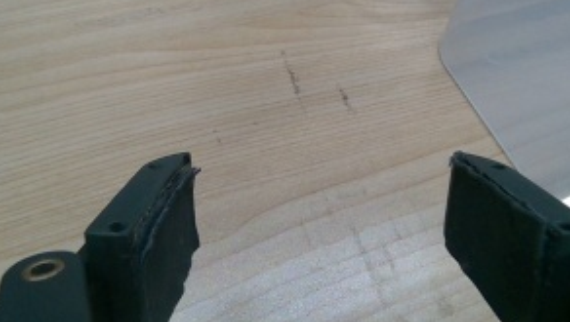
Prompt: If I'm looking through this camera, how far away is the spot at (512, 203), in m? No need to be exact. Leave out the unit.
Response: 0.08

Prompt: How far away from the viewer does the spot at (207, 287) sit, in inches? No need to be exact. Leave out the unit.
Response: 6

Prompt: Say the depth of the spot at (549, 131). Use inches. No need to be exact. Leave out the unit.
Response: 7

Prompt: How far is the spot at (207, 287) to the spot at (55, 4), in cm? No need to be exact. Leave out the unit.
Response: 19

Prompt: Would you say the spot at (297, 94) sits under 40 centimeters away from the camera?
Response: yes

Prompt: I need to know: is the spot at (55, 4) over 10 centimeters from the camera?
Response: yes

